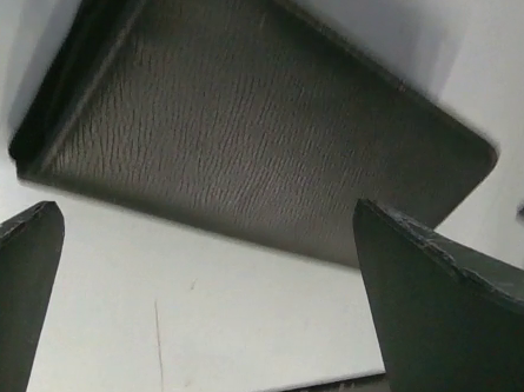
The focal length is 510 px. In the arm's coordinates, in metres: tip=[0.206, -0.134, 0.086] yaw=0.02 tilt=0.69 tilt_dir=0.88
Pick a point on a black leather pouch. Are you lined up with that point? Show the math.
Black leather pouch: pixel (217, 119)
Spot straight below the gripper: (148, 161)
Offset right in the image ~ 0.026 m
Offset up in the image ~ 0.013 m
Image right, in the arm's axes = (cos(yaw), sin(yaw)) = (cos(0.02), sin(0.02)) = (1.000, 0.020)
Image up, in the arm's axes = (-sin(yaw), cos(yaw)) = (-0.020, 1.000)
Move = offset right * image right + offset up * image up = 0.026 * (1.000, 0.020) + 0.013 * (-0.020, 1.000) = (0.026, 0.014) m
Goal = tip + move = (0.206, -0.134) + (0.026, 0.014) = (0.232, -0.120) m
Distance to move = sqrt(0.026**2 + 0.014**2) = 0.030 m
Lined up (within 0.02 m)? 0.030 >= 0.02, so no
